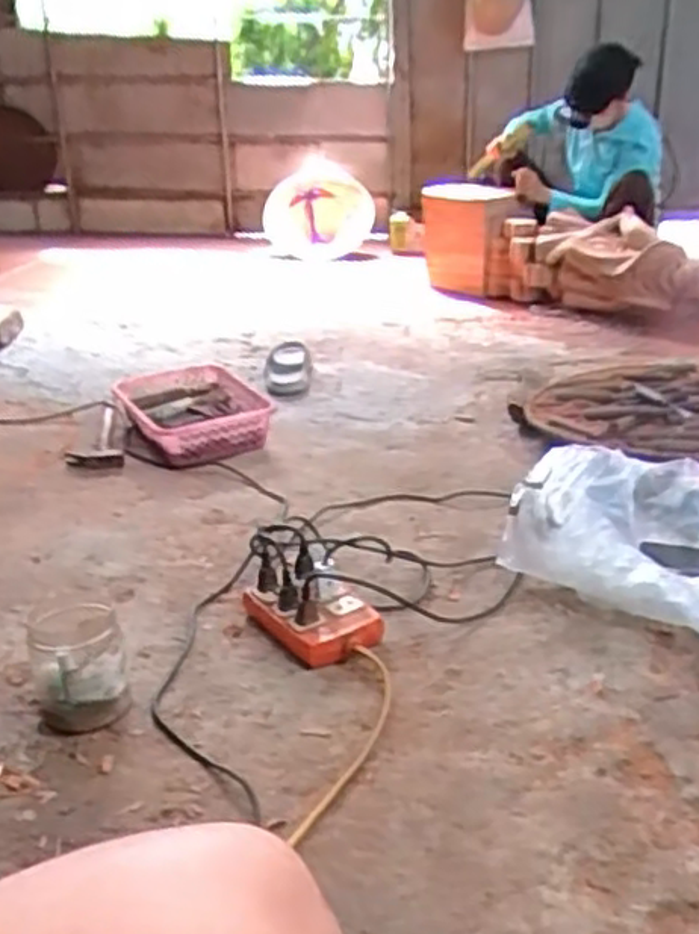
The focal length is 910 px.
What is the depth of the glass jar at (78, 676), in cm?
95.4
